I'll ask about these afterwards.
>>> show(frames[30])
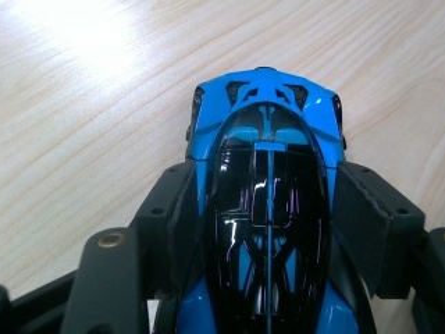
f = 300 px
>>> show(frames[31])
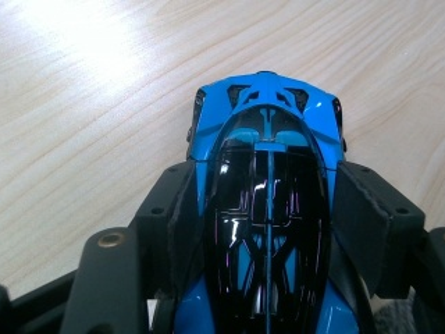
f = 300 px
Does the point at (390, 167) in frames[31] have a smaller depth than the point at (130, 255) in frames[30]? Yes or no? no
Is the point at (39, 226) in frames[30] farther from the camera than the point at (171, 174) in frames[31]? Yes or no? yes
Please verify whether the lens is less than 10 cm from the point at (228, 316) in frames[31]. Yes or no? yes
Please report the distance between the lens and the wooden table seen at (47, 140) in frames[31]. about 15.4 cm
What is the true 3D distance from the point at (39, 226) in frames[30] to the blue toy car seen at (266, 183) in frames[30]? about 10.1 cm
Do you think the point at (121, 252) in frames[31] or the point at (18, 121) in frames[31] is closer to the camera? the point at (121, 252) in frames[31]
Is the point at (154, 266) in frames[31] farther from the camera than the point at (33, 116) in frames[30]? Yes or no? no
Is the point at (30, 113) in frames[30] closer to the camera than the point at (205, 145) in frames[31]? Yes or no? no
